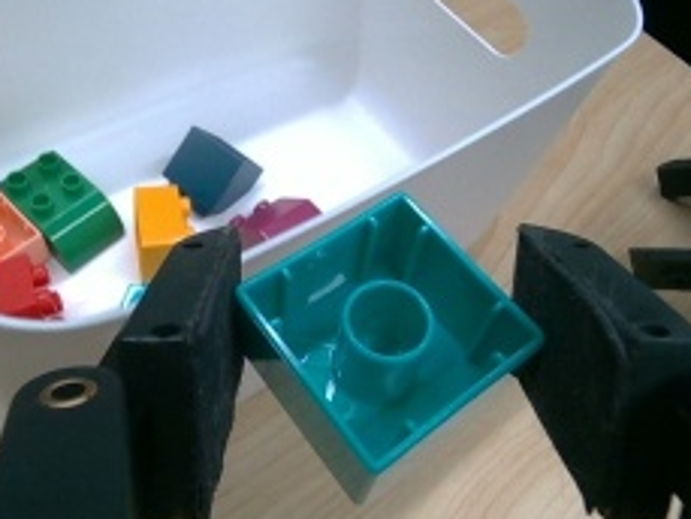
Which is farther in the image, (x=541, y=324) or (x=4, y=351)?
(x=4, y=351)

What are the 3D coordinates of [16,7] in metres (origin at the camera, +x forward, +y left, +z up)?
(0.255, 0.134, 0.102)

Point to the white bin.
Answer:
(562, 73)

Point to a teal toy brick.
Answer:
[384, 339]

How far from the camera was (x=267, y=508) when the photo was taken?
261mm

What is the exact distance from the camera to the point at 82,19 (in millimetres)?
280

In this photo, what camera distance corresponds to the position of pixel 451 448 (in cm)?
29.4

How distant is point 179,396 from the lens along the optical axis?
0.239 ft

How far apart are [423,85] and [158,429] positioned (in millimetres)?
302

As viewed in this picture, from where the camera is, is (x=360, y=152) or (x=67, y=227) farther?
(x=360, y=152)

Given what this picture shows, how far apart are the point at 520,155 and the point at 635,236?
187 millimetres

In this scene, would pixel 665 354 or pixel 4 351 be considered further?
pixel 4 351

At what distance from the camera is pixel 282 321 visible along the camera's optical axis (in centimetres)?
9.9

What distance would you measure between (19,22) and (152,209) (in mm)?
94

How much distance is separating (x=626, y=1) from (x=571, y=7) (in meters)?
0.026

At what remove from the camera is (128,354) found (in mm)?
71

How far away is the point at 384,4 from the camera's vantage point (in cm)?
34.5

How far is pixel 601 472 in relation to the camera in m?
0.078

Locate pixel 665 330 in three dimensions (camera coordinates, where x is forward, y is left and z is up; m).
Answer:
(0.074, -0.035, -0.008)
